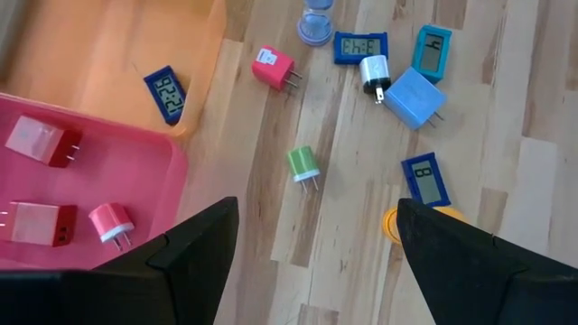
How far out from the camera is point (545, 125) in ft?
1.141

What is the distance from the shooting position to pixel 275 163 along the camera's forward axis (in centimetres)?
34.5

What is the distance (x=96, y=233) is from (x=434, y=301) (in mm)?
368

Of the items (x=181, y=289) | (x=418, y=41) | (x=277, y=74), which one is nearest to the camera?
(x=181, y=289)

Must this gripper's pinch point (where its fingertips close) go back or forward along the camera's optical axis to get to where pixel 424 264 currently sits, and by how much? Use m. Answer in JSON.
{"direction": "back", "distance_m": 0.021}

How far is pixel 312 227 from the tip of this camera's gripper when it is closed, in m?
0.234

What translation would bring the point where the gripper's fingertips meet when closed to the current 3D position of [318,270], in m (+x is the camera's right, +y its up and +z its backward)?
(0.021, -0.100, -0.222)

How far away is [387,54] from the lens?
0.341 m

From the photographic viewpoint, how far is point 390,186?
34.1cm

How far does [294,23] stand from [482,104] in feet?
0.822

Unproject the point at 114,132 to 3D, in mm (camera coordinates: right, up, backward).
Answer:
(-198, 37, -326)

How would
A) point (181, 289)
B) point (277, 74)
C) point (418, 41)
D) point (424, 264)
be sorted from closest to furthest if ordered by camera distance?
point (181, 289)
point (424, 264)
point (277, 74)
point (418, 41)

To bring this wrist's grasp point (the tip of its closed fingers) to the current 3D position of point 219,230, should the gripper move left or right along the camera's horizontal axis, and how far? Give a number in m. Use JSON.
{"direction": "left", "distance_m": 0.031}

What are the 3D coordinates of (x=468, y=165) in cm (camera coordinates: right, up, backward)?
(20.9, 0.0, -34.3)

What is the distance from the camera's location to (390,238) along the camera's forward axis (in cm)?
32.9

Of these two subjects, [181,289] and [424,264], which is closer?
[181,289]

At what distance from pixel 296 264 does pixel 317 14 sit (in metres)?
0.285

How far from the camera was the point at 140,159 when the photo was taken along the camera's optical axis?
0.344 metres

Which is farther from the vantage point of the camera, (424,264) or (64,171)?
(64,171)

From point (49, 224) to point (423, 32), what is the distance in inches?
18.67

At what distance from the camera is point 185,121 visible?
0.299m

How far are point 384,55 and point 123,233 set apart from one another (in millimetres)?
353

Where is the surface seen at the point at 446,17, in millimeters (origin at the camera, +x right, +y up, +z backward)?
(196, 186, -364)

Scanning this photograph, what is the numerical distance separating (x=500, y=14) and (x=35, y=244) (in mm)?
624

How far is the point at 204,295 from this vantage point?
3.00 inches

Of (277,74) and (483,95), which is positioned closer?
(277,74)

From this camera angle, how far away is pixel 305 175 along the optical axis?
31.3 centimetres
